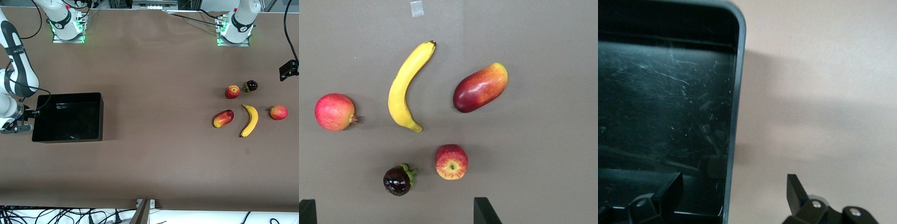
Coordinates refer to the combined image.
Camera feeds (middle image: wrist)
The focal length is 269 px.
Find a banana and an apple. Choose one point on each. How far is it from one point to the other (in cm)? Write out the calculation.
Banana: at (399, 89), depth ≈ 52.9 cm
Apple: at (451, 161), depth ≈ 52.4 cm
Gap across the image ≈ 17.4 cm
Depth gap = 52.9 - 52.4 = 0.5 cm
Distance = √(gap across the image² + depth gap²) = √(17.4² + 0.5²) = 17.4 cm
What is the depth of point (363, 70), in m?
0.567
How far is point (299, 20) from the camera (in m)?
0.558
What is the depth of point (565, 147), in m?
0.563
